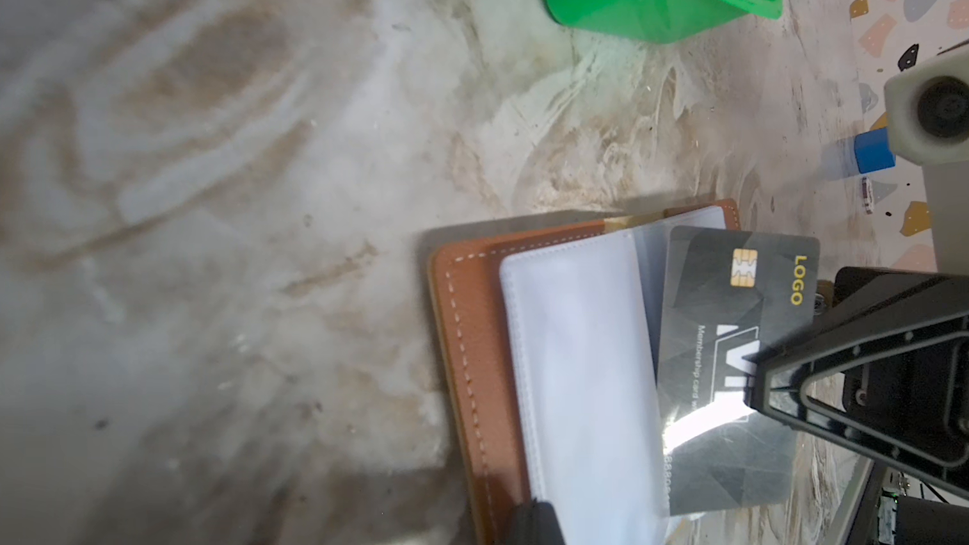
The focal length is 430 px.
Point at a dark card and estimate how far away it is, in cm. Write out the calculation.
Location: (740, 278)
Endpoints: (719, 508), (745, 232)
Span in pixels = sqrt((745 - 719)^2 + (508 - 232)^2) = 277 px
Actual span ≈ 8.5 cm
Depth = focal length * actual span / span in pixels = 430 * 8.5 / 277 = 13.2 cm
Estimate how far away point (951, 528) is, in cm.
31.6
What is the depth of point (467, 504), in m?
0.095
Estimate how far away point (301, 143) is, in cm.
7.8
